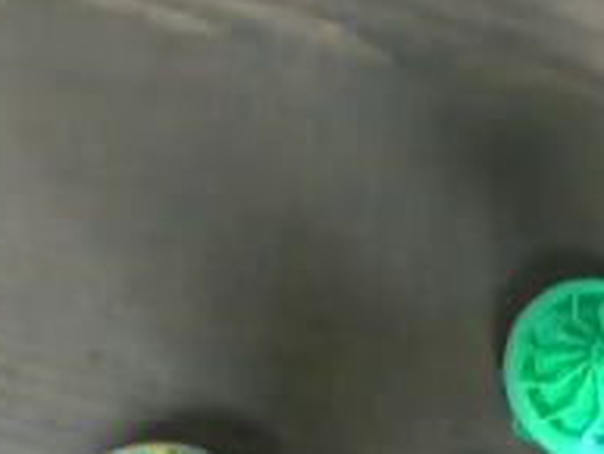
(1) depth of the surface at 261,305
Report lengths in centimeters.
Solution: 31.8cm.
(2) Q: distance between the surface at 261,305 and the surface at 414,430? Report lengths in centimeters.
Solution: 6.0cm.
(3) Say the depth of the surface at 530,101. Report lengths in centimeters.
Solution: 33.8cm.
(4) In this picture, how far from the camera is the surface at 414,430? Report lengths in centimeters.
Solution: 30.2cm.
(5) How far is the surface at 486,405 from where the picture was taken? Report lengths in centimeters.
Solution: 30.3cm.
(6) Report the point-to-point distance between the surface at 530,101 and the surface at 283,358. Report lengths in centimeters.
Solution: 11.9cm.
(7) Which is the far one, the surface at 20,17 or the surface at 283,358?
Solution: The surface at 20,17.
